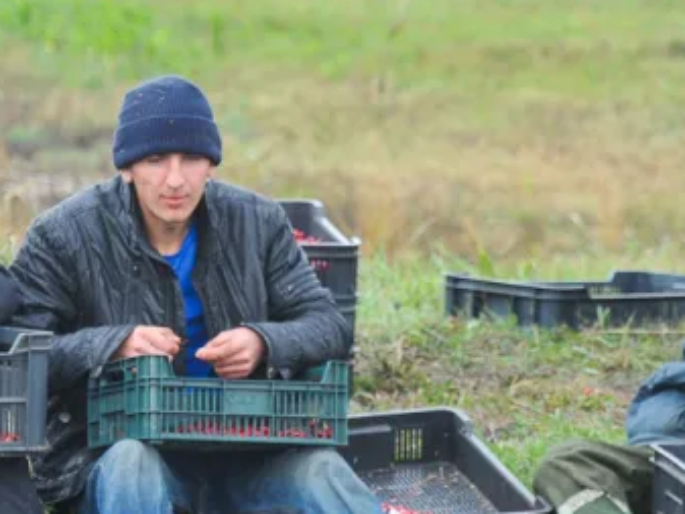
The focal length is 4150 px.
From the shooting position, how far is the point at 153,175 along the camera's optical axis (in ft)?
33.2

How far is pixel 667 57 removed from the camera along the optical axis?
120 ft

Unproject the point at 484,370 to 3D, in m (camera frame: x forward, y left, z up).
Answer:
(15.03, -0.52, -0.41)

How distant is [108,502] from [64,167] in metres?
18.1

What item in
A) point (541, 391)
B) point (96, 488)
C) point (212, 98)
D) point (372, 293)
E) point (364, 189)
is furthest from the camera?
point (212, 98)

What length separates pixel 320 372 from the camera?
33.5 feet

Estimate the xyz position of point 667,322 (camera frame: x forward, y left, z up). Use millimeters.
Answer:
(16255, -1275, -255)

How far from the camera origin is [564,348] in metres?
15.5

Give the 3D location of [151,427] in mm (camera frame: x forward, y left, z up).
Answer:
(9693, 447, -399)

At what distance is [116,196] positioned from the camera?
1040 centimetres

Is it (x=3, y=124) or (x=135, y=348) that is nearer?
(x=135, y=348)

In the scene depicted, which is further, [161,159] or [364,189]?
[364,189]

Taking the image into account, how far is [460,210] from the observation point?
2524cm

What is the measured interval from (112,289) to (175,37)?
25961 millimetres

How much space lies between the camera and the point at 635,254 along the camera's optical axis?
21147 mm

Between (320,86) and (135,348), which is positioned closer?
(135,348)

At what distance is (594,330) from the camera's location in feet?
52.1

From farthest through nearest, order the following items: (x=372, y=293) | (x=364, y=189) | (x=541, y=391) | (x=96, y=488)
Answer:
(x=364, y=189) → (x=372, y=293) → (x=541, y=391) → (x=96, y=488)

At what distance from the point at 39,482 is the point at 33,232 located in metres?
0.65

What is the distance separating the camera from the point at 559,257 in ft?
69.5

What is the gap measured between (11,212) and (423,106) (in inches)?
422

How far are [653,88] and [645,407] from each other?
22905mm

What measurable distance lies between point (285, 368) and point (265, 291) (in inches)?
15.9
